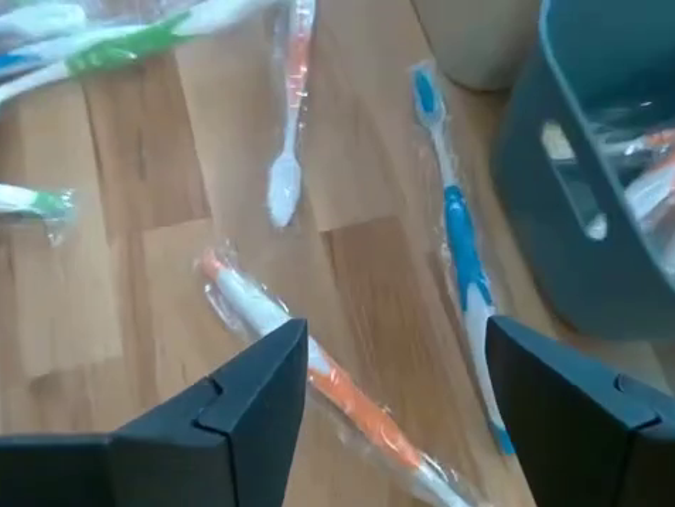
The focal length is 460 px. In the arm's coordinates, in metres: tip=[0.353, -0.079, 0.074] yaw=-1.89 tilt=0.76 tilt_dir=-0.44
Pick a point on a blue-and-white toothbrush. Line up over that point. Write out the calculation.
Blue-and-white toothbrush: at (473, 289)
Spot straight below the gripper: (364, 381)
Error right in the image: about 0.046 m
Error up in the image: about 0.038 m
Image right, in the arm's axes = (cos(yaw), sin(yaw)) = (cos(-1.89), sin(-1.89)) = (-0.314, -0.949)
Image up, in the arm's axes = (-sin(yaw), cos(yaw)) = (0.949, -0.314)
Move = error right * image right + error up * image up = 0.046 * (-0.314, -0.949) + 0.038 * (0.949, -0.314) = (0.022, -0.056) m
Goal = tip + move = (0.353, -0.079) + (0.022, -0.056) = (0.375, -0.135) m
Distance to move = sqrt(0.022^2 + (-0.056)^2) = 0.060 m
Lined up to begin with (within 0.02 m)? 0.060 >= 0.02, so no
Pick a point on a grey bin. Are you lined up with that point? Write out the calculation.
Grey bin: at (661, 51)
Spot straight below the gripper: (364, 381)
Error right in the image: about 0.144 m
Error up in the image: about 0.156 m
Image right, in the arm's axes = (cos(yaw), sin(yaw)) = (cos(-1.89), sin(-1.89)) = (-0.314, -0.949)
Image up, in the arm's axes = (-sin(yaw), cos(yaw)) = (0.949, -0.314)
Move = error right * image right + error up * image up = 0.144 * (-0.314, -0.949) + 0.156 * (0.949, -0.314) = (0.103, -0.186) m
Goal = tip + move = (0.353, -0.079) + (0.103, -0.186) = (0.456, -0.265) m
Distance to move = sqrt(0.103^2 + (-0.186)^2) = 0.213 m
Lined up (within 0.02 m)? 0.213 >= 0.02, so no
